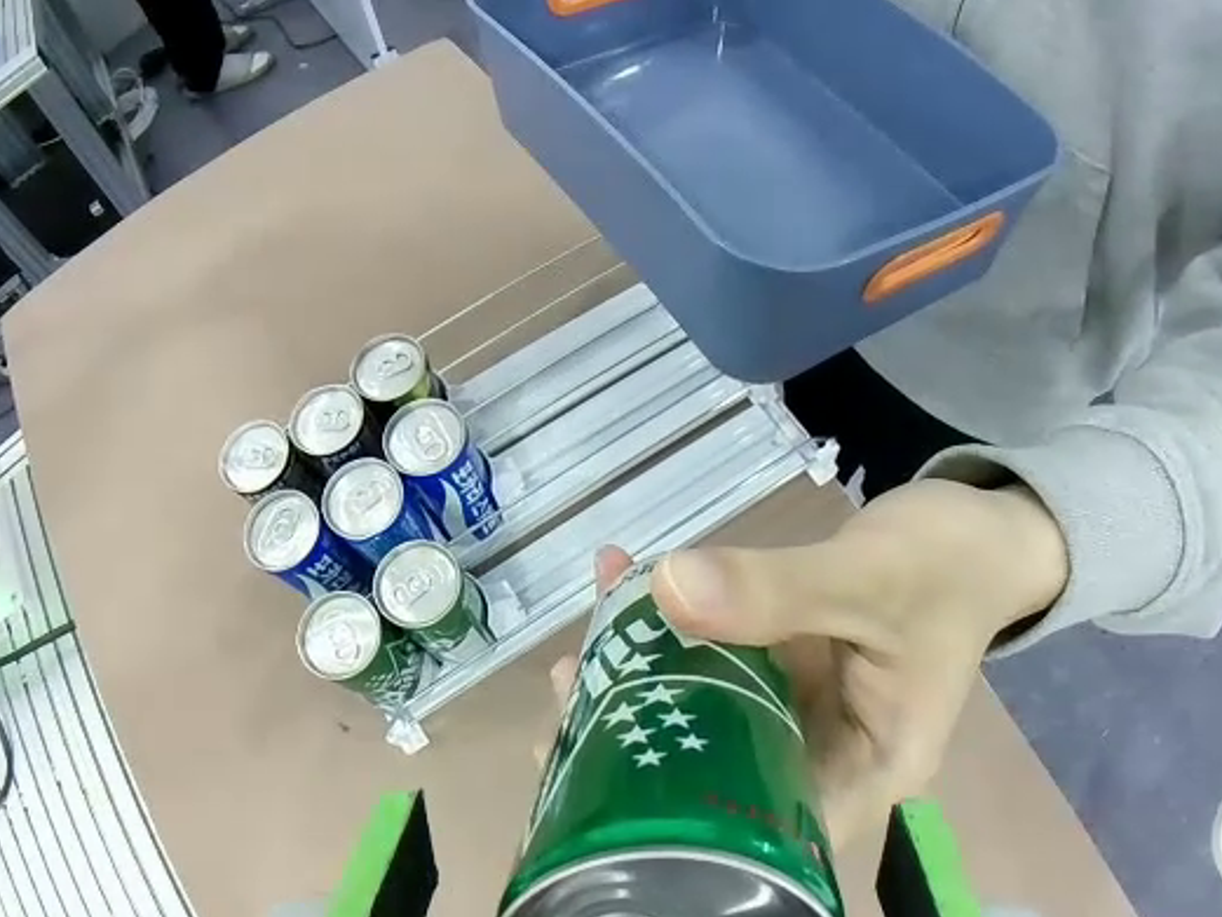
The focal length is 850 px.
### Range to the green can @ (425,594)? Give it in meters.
Roughly 0.469 m.

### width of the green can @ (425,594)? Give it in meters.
Roughly 0.048 m.

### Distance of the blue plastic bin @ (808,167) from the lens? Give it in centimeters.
Roughly 42.2 cm.

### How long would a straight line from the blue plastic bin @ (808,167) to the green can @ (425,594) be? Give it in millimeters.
Roughly 322 mm.

